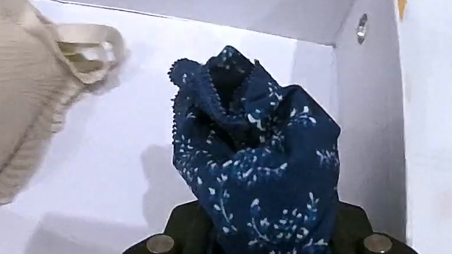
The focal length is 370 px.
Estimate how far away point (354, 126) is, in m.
0.195
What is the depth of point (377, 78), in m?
0.166
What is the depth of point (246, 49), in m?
0.273
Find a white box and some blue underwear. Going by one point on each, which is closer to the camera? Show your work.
White box: pixel (379, 59), depth: about 16.9 cm
Blue underwear: pixel (264, 171), depth: about 8.5 cm
Depths: 8.5 < 16.9
Answer: blue underwear
